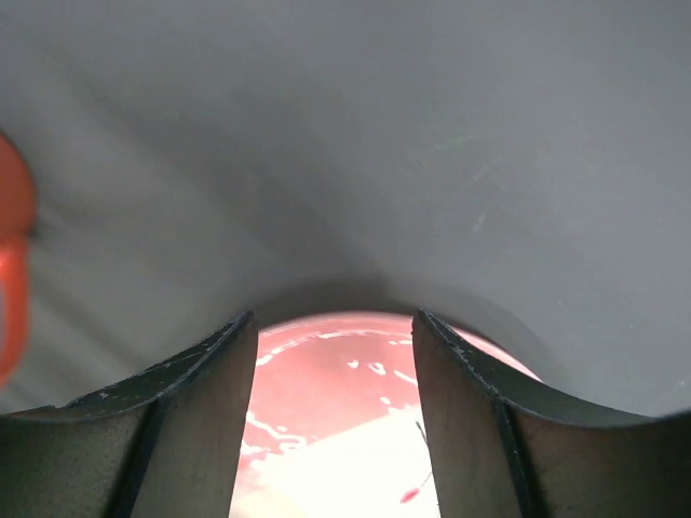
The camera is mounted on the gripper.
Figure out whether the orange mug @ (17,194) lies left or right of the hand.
left
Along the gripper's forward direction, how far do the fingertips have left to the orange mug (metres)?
0.044 metres
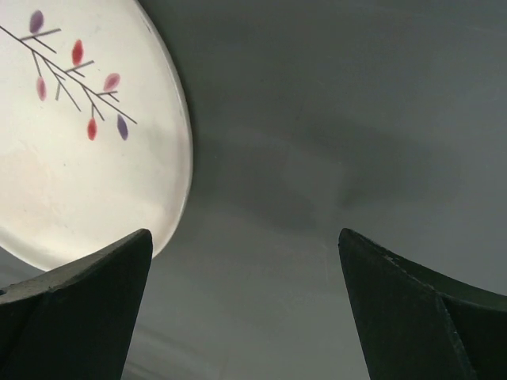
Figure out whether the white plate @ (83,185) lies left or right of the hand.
left
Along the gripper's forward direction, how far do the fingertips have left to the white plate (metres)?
0.051 metres
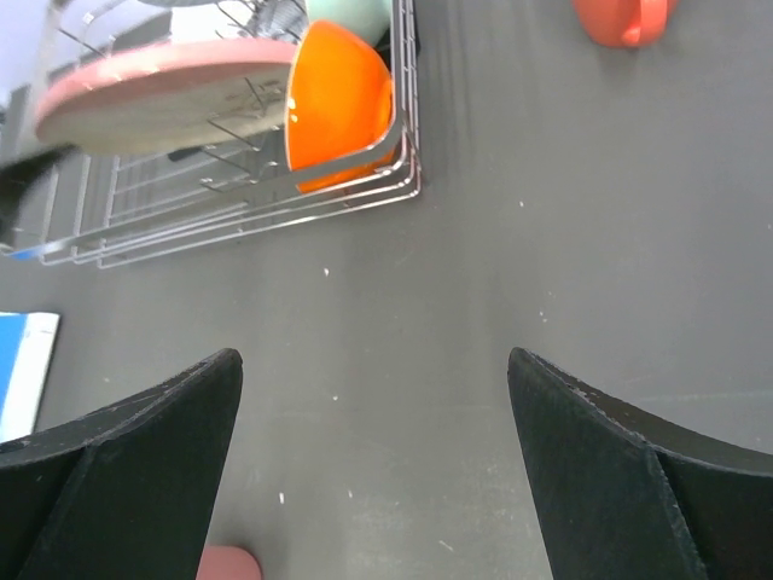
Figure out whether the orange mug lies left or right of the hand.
right
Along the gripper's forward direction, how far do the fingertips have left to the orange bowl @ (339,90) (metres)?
0.203 metres
